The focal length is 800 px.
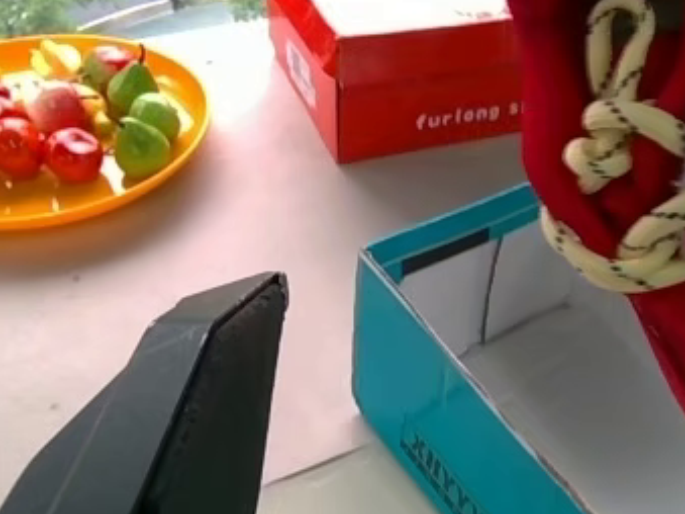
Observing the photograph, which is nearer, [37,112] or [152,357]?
[152,357]

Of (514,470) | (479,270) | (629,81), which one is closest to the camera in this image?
(629,81)

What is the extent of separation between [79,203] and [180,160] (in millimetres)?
61

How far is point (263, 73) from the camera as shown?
1.883 feet

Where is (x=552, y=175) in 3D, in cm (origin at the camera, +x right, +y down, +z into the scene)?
(5.0, -2.0, 18.7)

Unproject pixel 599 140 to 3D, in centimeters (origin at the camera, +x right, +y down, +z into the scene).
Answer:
(5.9, -2.7, 17.8)

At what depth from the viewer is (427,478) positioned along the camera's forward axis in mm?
318

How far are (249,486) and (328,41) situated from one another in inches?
16.32

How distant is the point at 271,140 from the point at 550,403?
0.26 meters

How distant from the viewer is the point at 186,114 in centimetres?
54.2

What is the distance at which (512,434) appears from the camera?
24.8 cm

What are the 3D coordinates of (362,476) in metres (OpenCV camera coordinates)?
(0.009, 0.092, 0.335)

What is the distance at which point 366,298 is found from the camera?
0.31m

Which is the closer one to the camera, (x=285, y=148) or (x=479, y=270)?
(x=479, y=270)

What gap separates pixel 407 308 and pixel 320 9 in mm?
263

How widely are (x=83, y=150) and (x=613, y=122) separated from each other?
0.37 meters

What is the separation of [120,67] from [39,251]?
0.15 m

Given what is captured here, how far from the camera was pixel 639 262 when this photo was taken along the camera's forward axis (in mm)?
181

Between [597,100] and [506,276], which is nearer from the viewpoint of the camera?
[597,100]

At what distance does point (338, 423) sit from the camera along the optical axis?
1.162ft

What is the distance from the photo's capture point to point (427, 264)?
0.33 metres

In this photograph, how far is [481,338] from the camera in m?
0.39

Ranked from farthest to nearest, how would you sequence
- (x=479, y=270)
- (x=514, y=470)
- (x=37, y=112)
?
(x=37, y=112), (x=479, y=270), (x=514, y=470)
